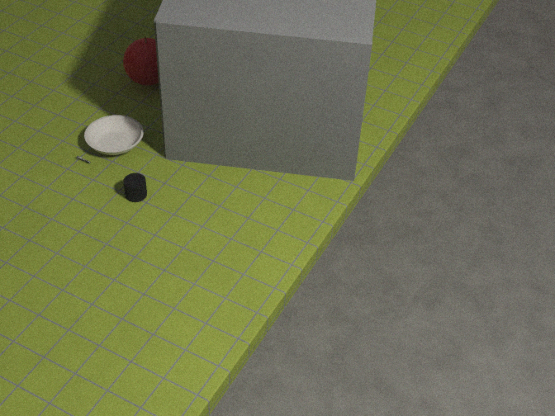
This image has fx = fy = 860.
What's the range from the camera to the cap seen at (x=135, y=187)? around 1072mm
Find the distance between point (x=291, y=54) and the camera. around 1008mm
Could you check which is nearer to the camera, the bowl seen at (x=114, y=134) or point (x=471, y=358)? the bowl seen at (x=114, y=134)
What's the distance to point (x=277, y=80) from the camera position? around 1037mm
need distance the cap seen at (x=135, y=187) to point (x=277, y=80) around 223mm
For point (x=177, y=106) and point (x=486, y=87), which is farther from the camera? point (x=486, y=87)
